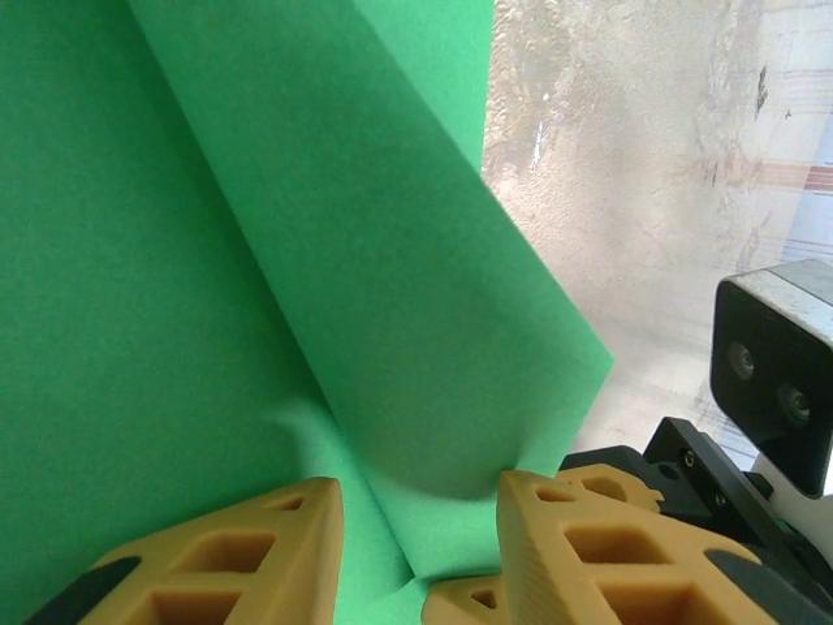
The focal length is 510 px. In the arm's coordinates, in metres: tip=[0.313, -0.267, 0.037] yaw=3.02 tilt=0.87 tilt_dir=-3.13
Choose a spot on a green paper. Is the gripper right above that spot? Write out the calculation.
Green paper: pixel (458, 365)
Going straight down, the gripper lands at: (391, 480)
Error right in the picture ≈ 0.005 m
Error up in the picture ≈ 0.027 m
Picture right, in the arm's axes = (cos(yaw), sin(yaw)) = (cos(3.02), sin(3.02)) = (-0.993, 0.121)
Picture up, in the arm's axes = (-sin(yaw), cos(yaw)) = (-0.121, -0.993)
Move = error right × picture right + error up × picture up = 0.005 × (-0.993, 0.121) + 0.027 × (-0.121, -0.993) = (-0.008, -0.026) m
Goal = tip + move = (0.313, -0.267) + (-0.008, -0.026) = (0.305, -0.293) m
Length of the move = √((-0.008)² + (-0.026)²) = 0.027 m
Lined up (within 0.02 m)? 0.027 ≥ 0.02, so no
